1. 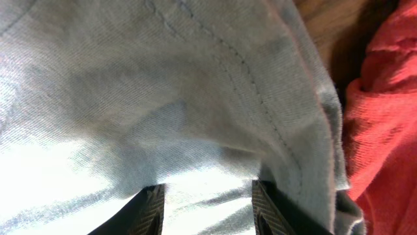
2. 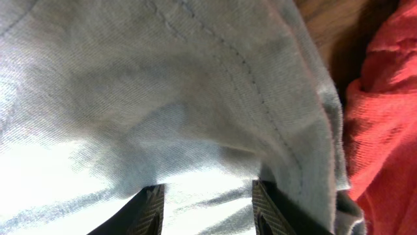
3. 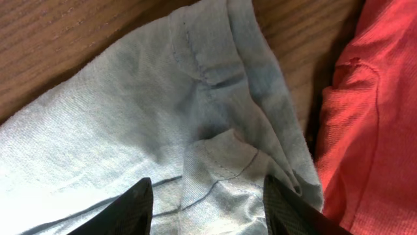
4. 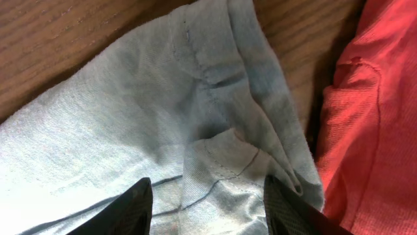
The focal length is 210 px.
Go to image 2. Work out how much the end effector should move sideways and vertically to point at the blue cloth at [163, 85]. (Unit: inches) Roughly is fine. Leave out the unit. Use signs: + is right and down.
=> -1, -2
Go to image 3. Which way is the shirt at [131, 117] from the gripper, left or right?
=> left
